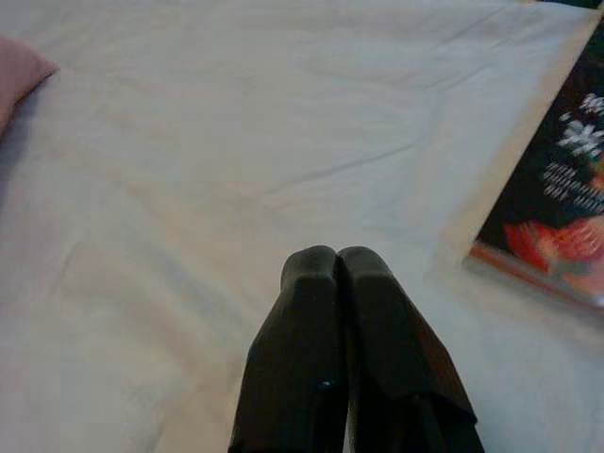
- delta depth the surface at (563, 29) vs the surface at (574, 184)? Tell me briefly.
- About 5.6 cm.
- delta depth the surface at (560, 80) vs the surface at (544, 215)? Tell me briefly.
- About 4.3 cm.
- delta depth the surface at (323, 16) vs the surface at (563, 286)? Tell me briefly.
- About 14.9 cm.
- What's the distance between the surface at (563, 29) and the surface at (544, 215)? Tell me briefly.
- Looks like 13.5 cm.
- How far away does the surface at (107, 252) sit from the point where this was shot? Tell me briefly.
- Maybe 22.1 cm.
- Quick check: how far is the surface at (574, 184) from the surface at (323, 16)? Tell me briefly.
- Roughly 22.1 cm in a straight line.
